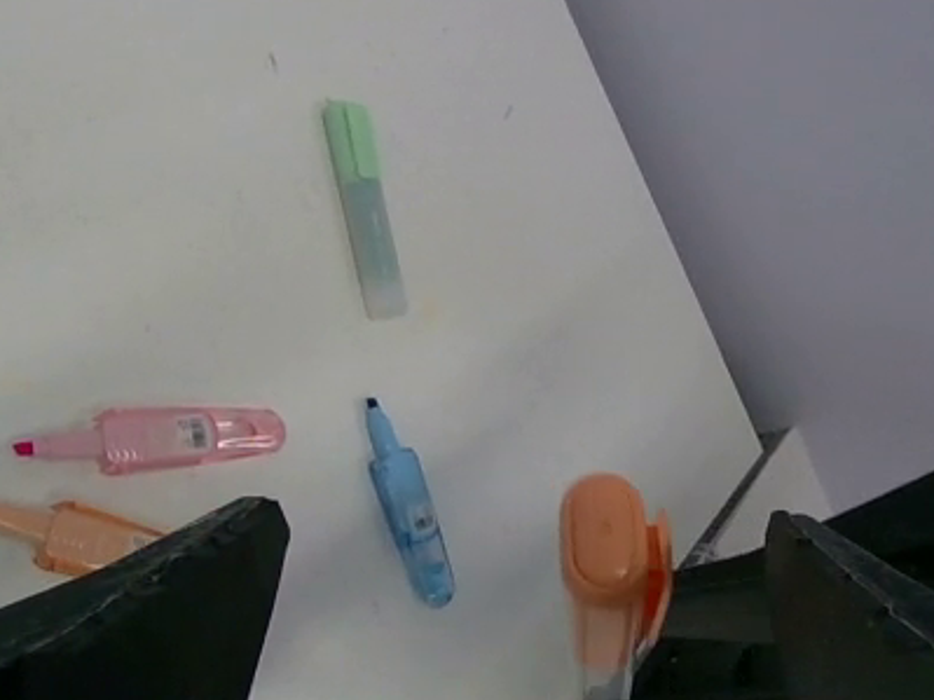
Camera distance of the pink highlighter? 14.7 in
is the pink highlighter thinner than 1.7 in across Yes
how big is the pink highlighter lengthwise 4.3 in
